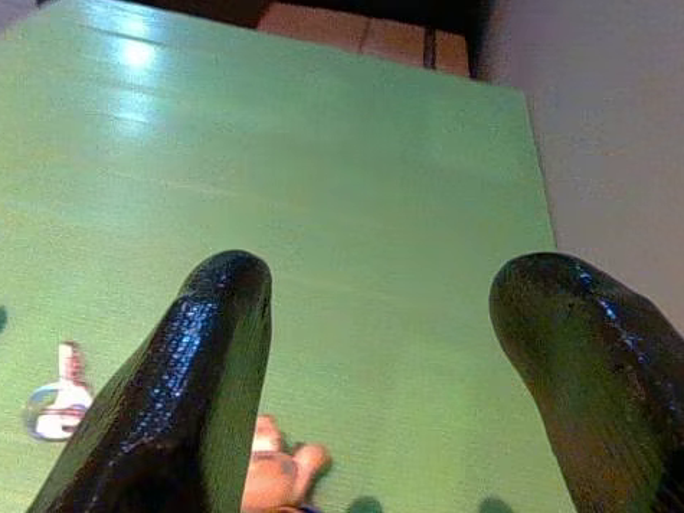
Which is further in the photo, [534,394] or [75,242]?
[75,242]

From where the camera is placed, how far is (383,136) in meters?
0.450

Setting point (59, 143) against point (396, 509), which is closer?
point (396, 509)

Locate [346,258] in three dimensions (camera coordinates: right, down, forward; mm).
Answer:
(3, 2, 346)

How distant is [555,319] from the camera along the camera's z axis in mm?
84

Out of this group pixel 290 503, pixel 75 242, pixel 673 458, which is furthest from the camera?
pixel 75 242

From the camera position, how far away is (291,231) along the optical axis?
1.174 feet

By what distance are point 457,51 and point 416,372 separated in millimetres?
649

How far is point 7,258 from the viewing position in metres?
0.312

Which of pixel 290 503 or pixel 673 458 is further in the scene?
pixel 290 503

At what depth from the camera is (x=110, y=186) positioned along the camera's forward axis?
36.5cm

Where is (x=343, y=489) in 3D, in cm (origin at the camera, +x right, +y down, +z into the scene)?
(0.1, 9.6, 24.1)

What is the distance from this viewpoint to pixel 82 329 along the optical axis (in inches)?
11.23

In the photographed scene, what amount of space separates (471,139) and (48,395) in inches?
13.64

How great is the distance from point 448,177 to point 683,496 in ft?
1.219

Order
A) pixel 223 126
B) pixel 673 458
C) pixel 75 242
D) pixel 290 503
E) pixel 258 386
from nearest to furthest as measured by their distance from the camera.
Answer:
pixel 673 458
pixel 258 386
pixel 290 503
pixel 75 242
pixel 223 126

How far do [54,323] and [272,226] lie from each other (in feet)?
0.434

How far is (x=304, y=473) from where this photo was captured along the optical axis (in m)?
0.224

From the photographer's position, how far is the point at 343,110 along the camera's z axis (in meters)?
0.470

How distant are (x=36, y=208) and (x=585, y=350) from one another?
1.125ft

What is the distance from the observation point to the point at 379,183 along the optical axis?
1.329 ft

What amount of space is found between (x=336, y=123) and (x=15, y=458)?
31.4cm

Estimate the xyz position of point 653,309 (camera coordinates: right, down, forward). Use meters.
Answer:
(0.041, 0.007, 0.076)
